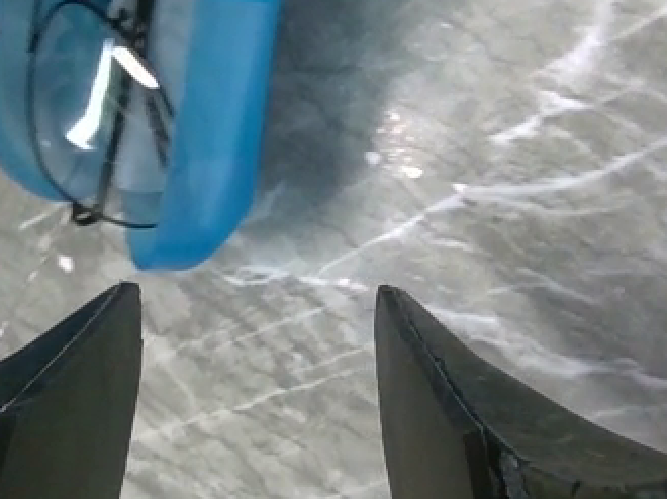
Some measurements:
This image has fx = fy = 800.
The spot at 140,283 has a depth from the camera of 25.2 cm.
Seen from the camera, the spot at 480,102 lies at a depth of 18.8 cm.
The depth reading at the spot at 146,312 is 25.4 cm.
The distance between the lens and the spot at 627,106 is 17.4 cm.
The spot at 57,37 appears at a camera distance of 20.1 cm.
